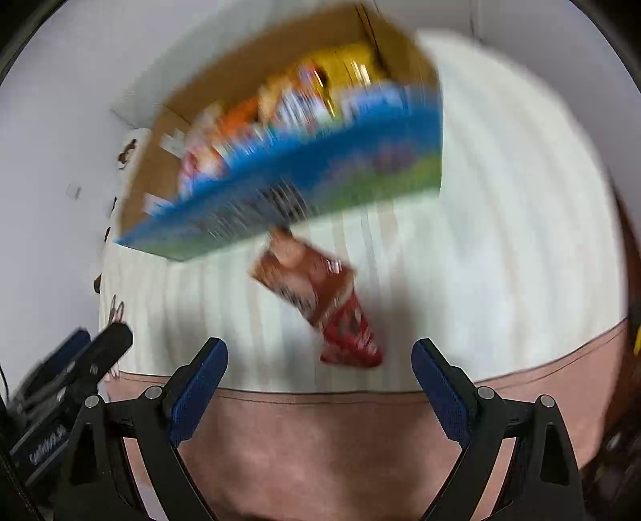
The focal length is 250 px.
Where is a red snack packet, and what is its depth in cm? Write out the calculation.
Position in the image: (348, 335)
Edges: (325, 347), (369, 326)
Size in pixels = √((369 − 325)² + (347 − 326)²) = 49 px
Actual size ≈ 4.2 cm
Depth = focal length × actual size ÷ size in pixels = 250 × 4.2 ÷ 49 = 21.4 cm
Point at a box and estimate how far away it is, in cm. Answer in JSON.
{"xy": [319, 169], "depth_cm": 16.8}
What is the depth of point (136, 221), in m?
0.228
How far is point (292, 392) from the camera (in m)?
0.221
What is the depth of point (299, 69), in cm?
24.5
